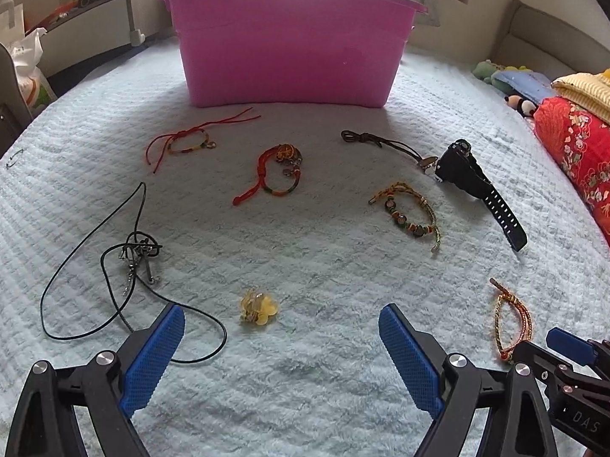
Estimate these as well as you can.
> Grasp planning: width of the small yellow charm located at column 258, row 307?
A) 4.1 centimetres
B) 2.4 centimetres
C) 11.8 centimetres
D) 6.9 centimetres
B)
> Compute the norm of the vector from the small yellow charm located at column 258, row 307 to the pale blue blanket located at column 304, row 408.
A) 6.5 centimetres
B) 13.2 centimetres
A)
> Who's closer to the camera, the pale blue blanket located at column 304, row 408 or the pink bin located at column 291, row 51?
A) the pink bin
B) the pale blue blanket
B)
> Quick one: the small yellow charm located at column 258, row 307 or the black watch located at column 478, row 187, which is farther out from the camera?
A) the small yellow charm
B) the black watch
B)
